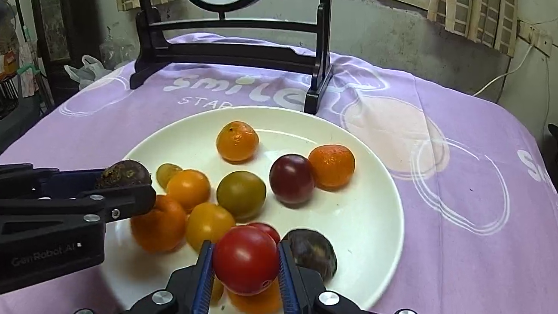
whats closer to the camera the dark wrinkled fruit seen at 312,252 or the cherry tomato seen at 291,178
Reply in plain English.

Pretty sure it's the dark wrinkled fruit.

the red tomato seen at 245,256, width
Reply in plain English.

Approximately 28 mm.

In the real world, how wide is the cherry tomato seen at 291,178? Reply in plain English.

Close to 35 mm.

Which is closer: the white plate seen at 363,221, the red tomato seen at 245,256? Reply in plain English.

That would be the red tomato.

